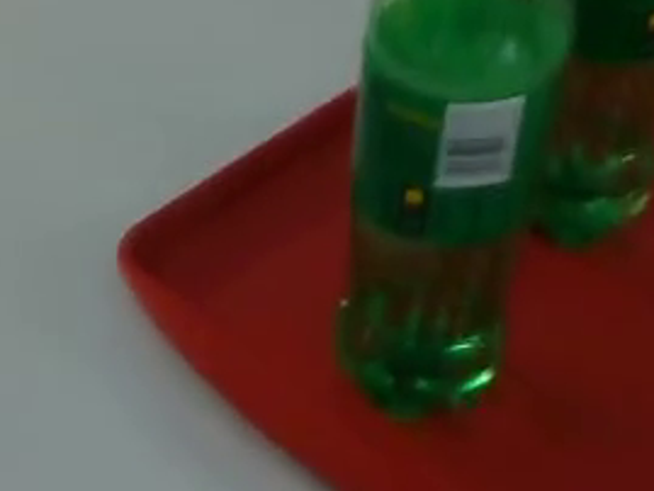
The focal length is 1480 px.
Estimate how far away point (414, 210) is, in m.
0.485
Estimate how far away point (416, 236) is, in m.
0.493
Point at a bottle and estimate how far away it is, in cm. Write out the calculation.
Location: (470, 18)
Opposite edges: (363, 64), (553, 106)
Size in pixels = sqrt((553 - 363)^2 + (106 - 64)^2) = 195 px
Physical size ≈ 6.0 cm
Distance from the camera = focal length * physical size / size in pixels = 1480 * 6.0 / 195 = 45.5 cm
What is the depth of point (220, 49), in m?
0.728
